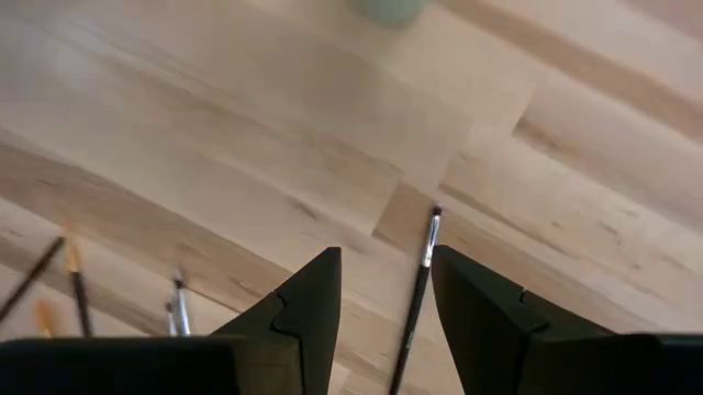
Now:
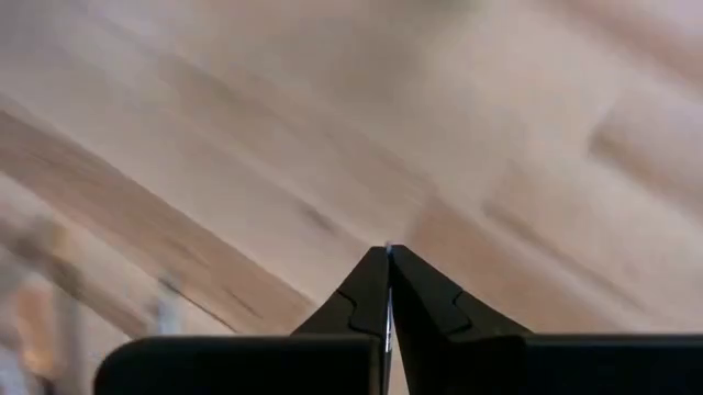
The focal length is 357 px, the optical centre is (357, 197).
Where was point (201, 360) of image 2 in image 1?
on the gripper
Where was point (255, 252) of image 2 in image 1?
[253, 245]
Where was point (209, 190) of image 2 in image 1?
[207, 195]
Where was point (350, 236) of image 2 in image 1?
[335, 221]
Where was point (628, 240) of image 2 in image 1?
[551, 202]
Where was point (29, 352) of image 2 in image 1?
hidden
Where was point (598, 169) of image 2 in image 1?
[524, 149]
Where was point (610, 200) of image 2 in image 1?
[535, 172]
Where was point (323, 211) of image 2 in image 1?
[309, 203]
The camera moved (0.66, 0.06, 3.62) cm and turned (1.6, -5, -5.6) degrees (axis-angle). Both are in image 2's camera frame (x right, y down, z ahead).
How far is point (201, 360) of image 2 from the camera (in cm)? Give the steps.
Same point in image 1: it moves with the camera, so can't triangulate
Depth: about 3.4 cm
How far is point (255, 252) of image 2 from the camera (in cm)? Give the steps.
Same point in image 1: (253, 245)
Lens distortion: small
Without the rotation = (253, 245) rotated by (-1.6, 5, 5.6) degrees = (281, 245)
Shift in x = 281 - 255 = 26 px
Pixels from centre = 281 - 357 = -76 px
Depth = (focal length * move right - pixels from centre * move ahead) / shift = (357 * 0.66 - (-76) * 3.62) / 26 = (235.62 - (-275.12)) / 26 = 510.74 / 26 = 19.6 cm
